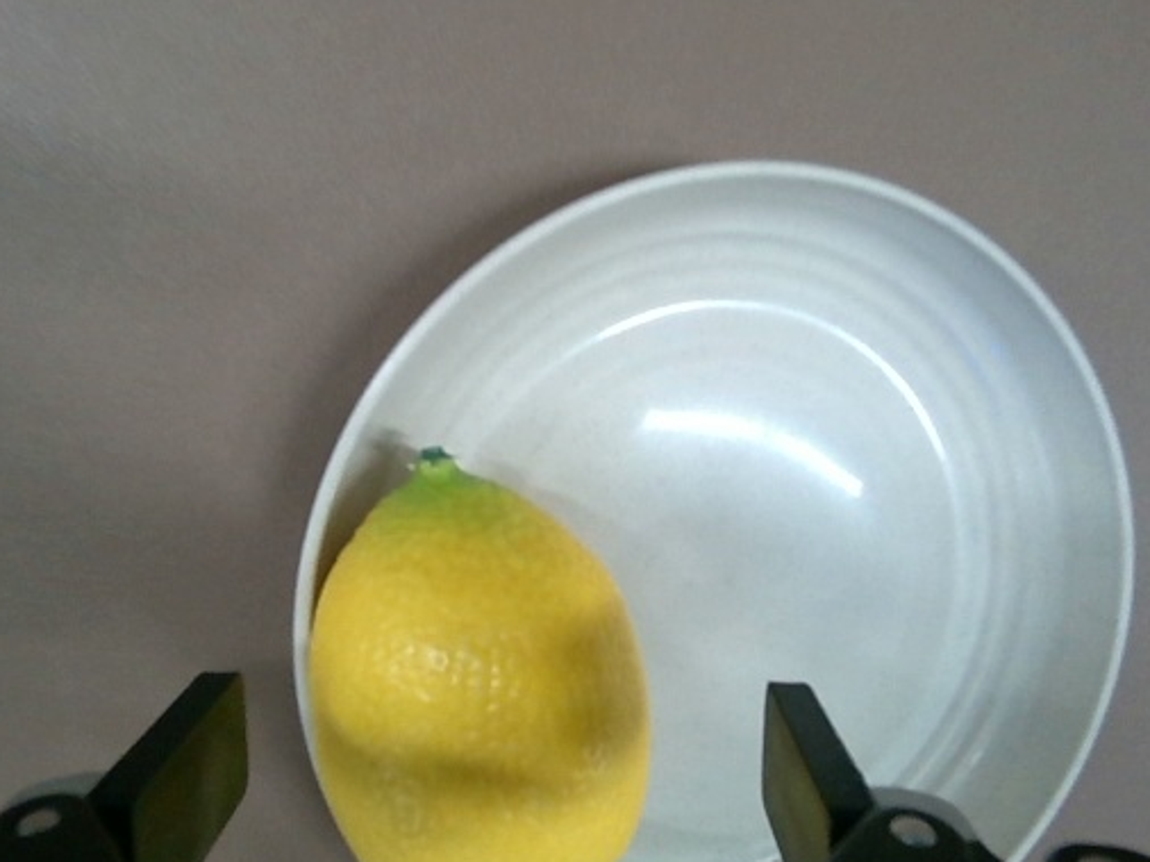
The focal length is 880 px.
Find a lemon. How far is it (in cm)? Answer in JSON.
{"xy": [480, 710], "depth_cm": 14.5}
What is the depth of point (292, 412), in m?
0.19
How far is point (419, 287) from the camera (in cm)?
19.5
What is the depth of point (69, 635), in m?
0.19
